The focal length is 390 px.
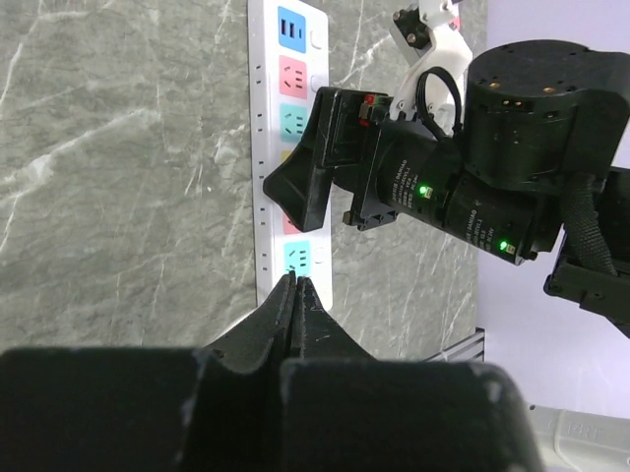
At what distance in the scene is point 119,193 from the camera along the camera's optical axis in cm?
27.9

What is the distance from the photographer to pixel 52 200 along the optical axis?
0.820ft

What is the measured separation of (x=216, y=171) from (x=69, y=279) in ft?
0.459

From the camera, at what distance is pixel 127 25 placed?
0.905ft

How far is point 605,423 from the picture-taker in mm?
379

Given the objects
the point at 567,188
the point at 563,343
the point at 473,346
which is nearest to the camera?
the point at 567,188

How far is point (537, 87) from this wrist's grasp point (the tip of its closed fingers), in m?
0.133

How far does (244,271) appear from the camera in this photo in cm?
36.1

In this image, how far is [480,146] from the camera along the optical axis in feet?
0.637

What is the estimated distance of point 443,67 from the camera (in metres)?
0.251

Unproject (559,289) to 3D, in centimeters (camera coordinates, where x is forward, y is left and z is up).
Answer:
(20.7, -13.3, -2.8)

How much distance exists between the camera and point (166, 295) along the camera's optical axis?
309mm

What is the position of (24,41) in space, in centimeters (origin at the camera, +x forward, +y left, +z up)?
(23.5, 17.8, 12.1)

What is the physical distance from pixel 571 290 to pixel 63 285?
12.20 inches

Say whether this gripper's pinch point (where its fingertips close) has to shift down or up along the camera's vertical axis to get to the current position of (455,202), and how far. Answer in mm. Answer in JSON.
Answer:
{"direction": "up", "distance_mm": 40}

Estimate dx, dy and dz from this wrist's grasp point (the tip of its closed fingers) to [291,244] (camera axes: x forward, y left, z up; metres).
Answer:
(0.211, 0.014, 0.012)

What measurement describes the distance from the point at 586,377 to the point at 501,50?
0.706 m

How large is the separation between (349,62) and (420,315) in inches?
15.08

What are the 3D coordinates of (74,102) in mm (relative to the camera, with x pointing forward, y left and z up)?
(255, 160, 91)

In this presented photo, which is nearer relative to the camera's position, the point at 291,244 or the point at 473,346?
the point at 291,244

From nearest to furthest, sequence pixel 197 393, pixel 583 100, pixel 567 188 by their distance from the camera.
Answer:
pixel 197 393 → pixel 583 100 → pixel 567 188

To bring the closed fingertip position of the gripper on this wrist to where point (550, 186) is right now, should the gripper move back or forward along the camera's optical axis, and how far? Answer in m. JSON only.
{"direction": "forward", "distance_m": 0.043}

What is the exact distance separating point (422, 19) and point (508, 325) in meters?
0.683

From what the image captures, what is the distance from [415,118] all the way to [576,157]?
11.8cm

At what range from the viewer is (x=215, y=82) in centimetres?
32.8

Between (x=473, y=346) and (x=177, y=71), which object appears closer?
(x=177, y=71)
